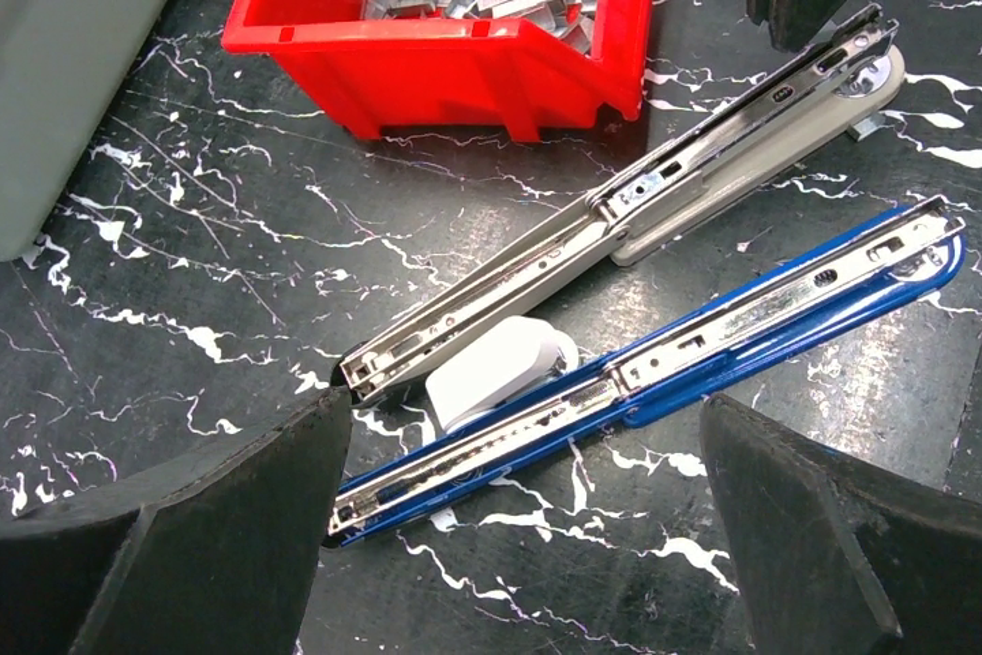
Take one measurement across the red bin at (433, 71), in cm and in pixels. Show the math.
Actual size ≈ 16.5 cm
Edge pixels: (285, 70), (643, 70)
Size in the image = 643 − 285 = 358 px
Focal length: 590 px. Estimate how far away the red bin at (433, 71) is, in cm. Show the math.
Distance = focal length × actual size ÷ size in the image = 590 × 16.5 ÷ 358 = 27.2 cm
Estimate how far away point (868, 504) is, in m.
0.077
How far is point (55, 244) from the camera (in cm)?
36.2
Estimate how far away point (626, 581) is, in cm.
23.6
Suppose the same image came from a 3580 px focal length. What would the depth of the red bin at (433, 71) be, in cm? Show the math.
Distance = focal length × actual size ÷ size in the image = 3580 × 16.5 ÷ 358 = 165.0 cm
